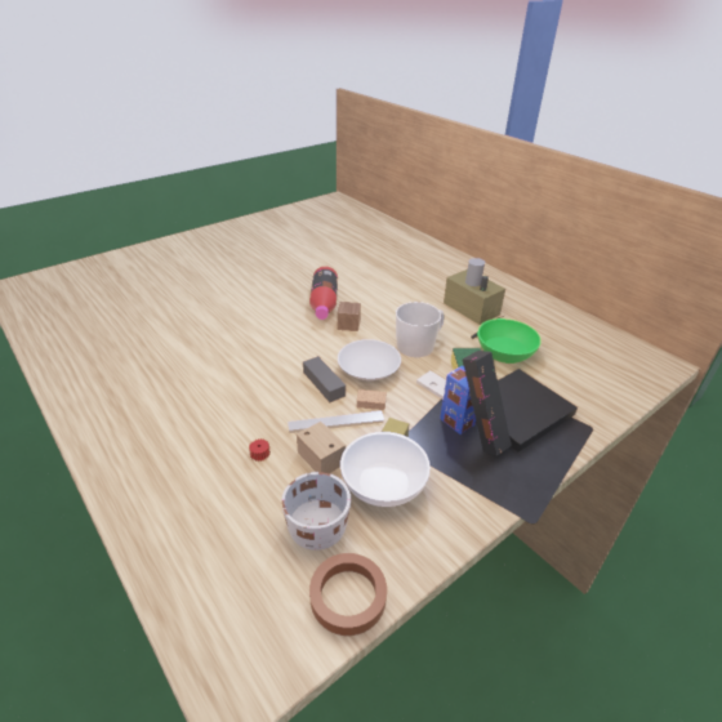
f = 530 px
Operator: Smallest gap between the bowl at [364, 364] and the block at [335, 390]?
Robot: about 2 cm
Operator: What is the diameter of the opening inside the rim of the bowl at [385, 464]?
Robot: about 14 cm
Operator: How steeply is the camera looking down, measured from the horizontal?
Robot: about 38°
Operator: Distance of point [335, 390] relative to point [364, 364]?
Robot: about 13 cm
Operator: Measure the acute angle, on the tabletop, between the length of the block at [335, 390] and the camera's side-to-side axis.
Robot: about 57°
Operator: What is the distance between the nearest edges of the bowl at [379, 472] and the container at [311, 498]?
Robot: about 1 cm
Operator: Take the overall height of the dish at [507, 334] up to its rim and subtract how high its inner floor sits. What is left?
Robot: about 4 cm
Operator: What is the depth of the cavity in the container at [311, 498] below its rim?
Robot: about 6 cm
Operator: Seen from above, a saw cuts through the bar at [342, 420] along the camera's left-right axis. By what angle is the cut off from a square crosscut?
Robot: about 79°
